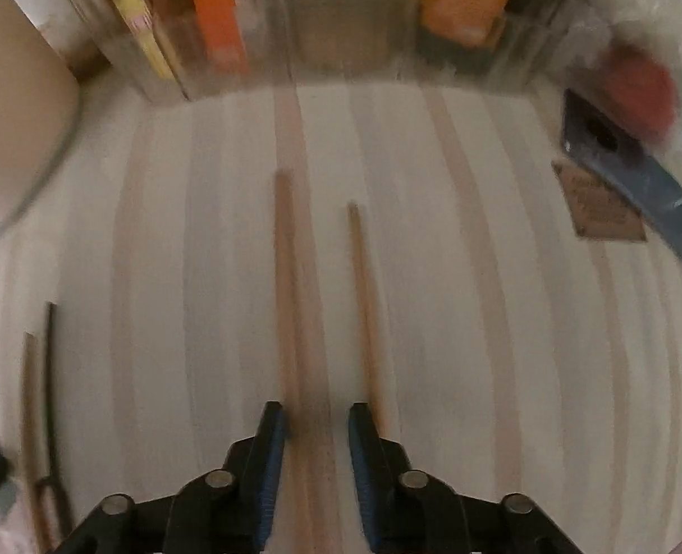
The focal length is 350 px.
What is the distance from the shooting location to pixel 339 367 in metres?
0.14

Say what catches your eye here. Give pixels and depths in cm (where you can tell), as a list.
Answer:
- brown card (599, 207): 17.2 cm
- pale striped table (515, 337): 15.2 cm
- clear organiser (347, 39)

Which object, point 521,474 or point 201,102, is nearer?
point 521,474

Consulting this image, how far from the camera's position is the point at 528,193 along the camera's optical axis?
0.557 feet

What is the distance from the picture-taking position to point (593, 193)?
17.4 centimetres

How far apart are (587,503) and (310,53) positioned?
30.2 cm

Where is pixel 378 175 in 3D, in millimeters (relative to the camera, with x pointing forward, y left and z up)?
(164, -19, 50)

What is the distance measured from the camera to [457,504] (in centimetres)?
6.1

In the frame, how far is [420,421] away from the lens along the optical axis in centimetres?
13.7

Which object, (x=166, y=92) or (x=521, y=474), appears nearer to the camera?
(x=521, y=474)

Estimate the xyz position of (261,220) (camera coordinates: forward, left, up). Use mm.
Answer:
(155, 36, 26)

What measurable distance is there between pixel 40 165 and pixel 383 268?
8.82 inches

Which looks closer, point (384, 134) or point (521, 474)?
point (521, 474)

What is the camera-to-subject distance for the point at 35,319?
0.440 ft

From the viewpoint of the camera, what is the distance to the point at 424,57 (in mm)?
177

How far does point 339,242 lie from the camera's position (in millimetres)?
155

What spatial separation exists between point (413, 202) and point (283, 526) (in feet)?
0.53

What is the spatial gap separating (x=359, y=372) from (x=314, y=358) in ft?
0.07
